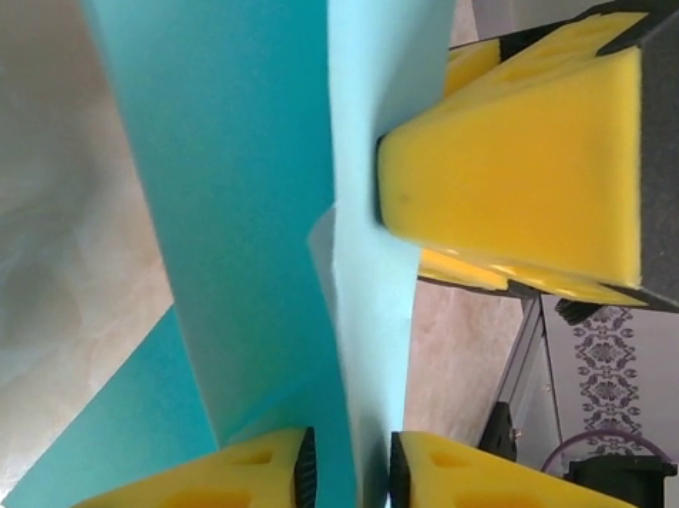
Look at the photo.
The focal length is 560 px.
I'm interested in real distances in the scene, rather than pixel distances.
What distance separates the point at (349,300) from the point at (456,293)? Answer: 37.0 centimeters
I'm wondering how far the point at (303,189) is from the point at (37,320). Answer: 11.4 centimeters
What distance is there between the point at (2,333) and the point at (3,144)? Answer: 5.1 centimeters
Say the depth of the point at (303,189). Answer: 8.0 centimeters
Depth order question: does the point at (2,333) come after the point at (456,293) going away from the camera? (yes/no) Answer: no
